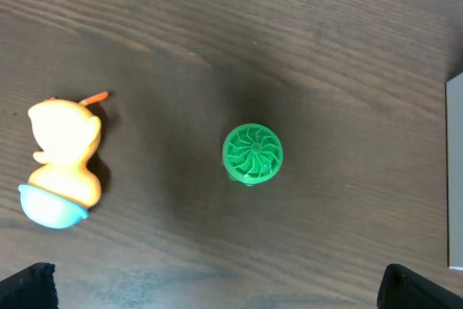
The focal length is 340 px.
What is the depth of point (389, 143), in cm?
32.6
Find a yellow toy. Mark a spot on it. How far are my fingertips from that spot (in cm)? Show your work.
Where the fingertips would meet: at (209, 282), depth ≈ 9.5 cm
Yellow toy: at (61, 191), depth ≈ 25.0 cm
Ahead = object depth - fingertip depth = 25.0 - 9.5 = 15.5 cm
Right of the fingertips ≈ -11.2 cm
Down from the fingertips ≈ -1.2 cm
Distance = √(ahead² + right² + down²) = √(15.5² + (-11.2)² + (-1.2)²) = 19.2 cm
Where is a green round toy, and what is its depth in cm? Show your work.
Location: (250, 147)
Edges: (238, 126), (265, 180)
Apparent size = √((265 - 238)² + (180 - 126)²) = 60 px
Real size ≈ 5.1 cm
Distance from the camera = focal length × real size / apparent size = 340 × 5.1 / 60 = 28.9 cm
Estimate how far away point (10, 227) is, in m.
0.281
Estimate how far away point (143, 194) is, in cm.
29.6
